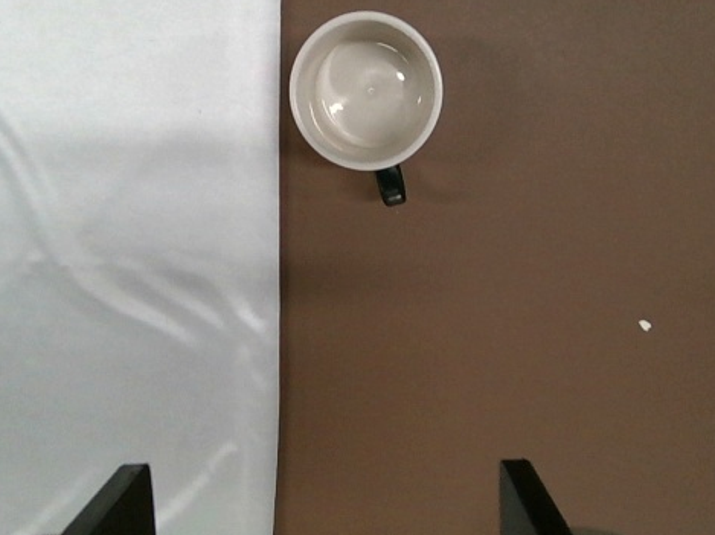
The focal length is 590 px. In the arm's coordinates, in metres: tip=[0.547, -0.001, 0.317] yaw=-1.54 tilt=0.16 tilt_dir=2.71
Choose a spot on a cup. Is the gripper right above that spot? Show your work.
Cup: pixel (368, 86)
Where the gripper would land: (378, 226)
Gap right in the picture ≈ -0.008 m
Gap up in the picture ≈ 0.107 m
Picture right, in the arm's axes = (cos(yaw), sin(yaw)) = (cos(-1.54), sin(-1.54)) = (0.031, -1.000)
Picture up, in the arm's axes = (-sin(yaw), cos(yaw)) = (1.000, 0.031)
Move = gap right * picture right + gap up * picture up = -0.008 * (0.031, -1.000) + 0.107 * (1.000, 0.031) = (0.107, 0.011) m
Goal = tip + move = (0.547, -0.001) + (0.107, 0.011) = (0.654, 0.010) m
Distance to move = sqrt(0.107^2 + 0.011^2) = 0.108 m
Lined up (within 0.02 m)? 0.108 >= 0.02, so no
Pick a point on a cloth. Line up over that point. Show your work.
Cloth: pixel (76, 38)
Where the gripper would land: (378, 226)
Gap right in the picture ≈ -0.227 m
Gap up in the picture ≈ 0.144 m
Picture right, in the arm's axes = (cos(yaw), sin(yaw)) = (cos(-1.54), sin(-1.54)) = (0.031, -1.000)
Picture up, in the arm's axes = (-sin(yaw), cos(yaw)) = (1.000, 0.031)
Move = gap right * picture right + gap up * picture up = -0.227 * (0.031, -1.000) + 0.144 * (1.000, 0.031) = (0.137, 0.231) m
Goal = tip + move = (0.547, -0.001) + (0.137, 0.231) = (0.684, 0.230) m
Distance to move = sqrt(0.137^2 + 0.231^2) = 0.269 m
Lined up before the move (within 0.02 m)? 0.269 >= 0.02, so no
